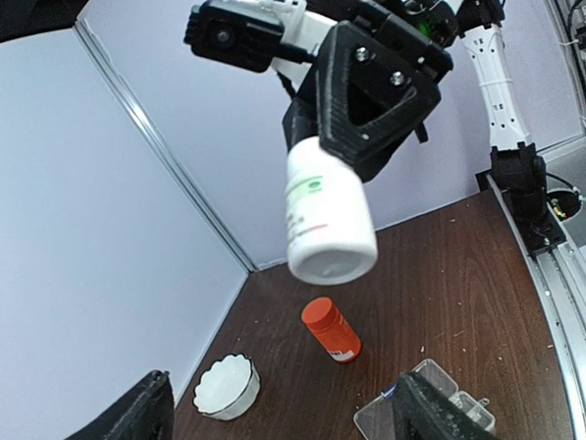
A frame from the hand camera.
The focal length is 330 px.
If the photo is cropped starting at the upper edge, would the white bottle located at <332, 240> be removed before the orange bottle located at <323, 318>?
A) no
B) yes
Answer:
B)
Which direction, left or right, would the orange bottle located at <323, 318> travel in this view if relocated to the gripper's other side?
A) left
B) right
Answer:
A)
